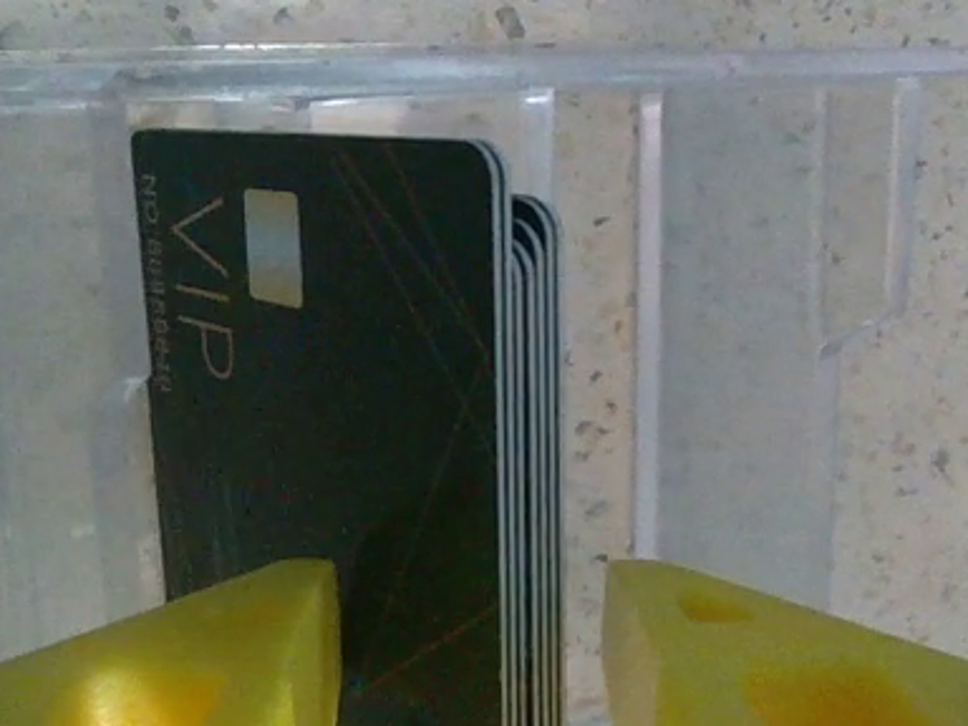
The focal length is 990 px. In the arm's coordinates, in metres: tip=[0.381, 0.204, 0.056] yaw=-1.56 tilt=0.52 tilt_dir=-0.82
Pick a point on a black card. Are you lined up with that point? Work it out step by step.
Black card: at (328, 301)
Going straight down, the gripper lands at: (472, 608)
Error right in the image ≈ -0.013 m
Error up in the image ≈ 0.030 m
Image right, in the arm's axes = (cos(yaw), sin(yaw)) = (cos(-1.56), sin(-1.56)) = (0.011, -1.000)
Image up, in the arm's axes = (-sin(yaw), cos(yaw)) = (1.000, 0.011)
Move = error right × image right + error up × image up = -0.013 × (0.011, -1.000) + 0.030 × (1.000, 0.011) = (0.030, 0.013) m
Goal = tip + move = (0.381, 0.204) + (0.030, 0.013) = (0.411, 0.217) m
Length of the move = √(0.030² + 0.013²) = 0.033 m
Lined up (within 0.02 m)? 0.033 ≥ 0.02, so no
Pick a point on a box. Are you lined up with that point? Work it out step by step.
Box: at (888, 293)
Going straight down, the gripper lands at: (472, 608)
Error right in the image ≈ 0.094 m
Error up in the image ≈ 0.016 m
Image right, in the arm's axes = (cos(yaw), sin(yaw)) = (cos(-1.56), sin(-1.56)) = (0.011, -1.000)
Image up, in the arm's axes = (-sin(yaw), cos(yaw)) = (1.000, 0.011)
Move = error right × image right + error up × image up = 0.094 × (0.011, -1.000) + 0.016 × (1.000, 0.011) = (0.017, -0.094) m
Goal = tip + move = (0.381, 0.204) + (0.017, -0.094) = (0.398, 0.110) m
Length of the move = √(0.017² + (-0.094)²) = 0.096 m
Lined up (within 0.02 m)? 0.096 ≥ 0.02, so no
